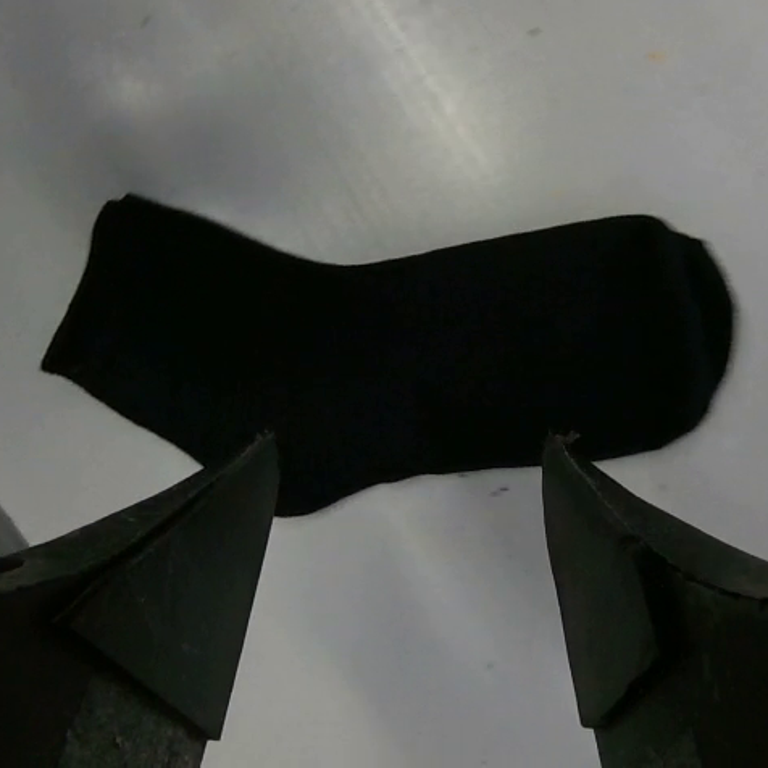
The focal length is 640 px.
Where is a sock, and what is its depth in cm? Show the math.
Pixel: (383, 373)
Opposite edges: (47, 350), (723, 376)
Apparent size = sqrt((723 - 47)^2 + (376 - 350)^2) = 676 px
True size ≈ 26.1 cm
Depth = focal length * true size / apparent size = 640 * 26.1 / 676 = 24.7 cm
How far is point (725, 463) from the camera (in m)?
0.242
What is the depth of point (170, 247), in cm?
24.0
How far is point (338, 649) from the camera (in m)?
0.262
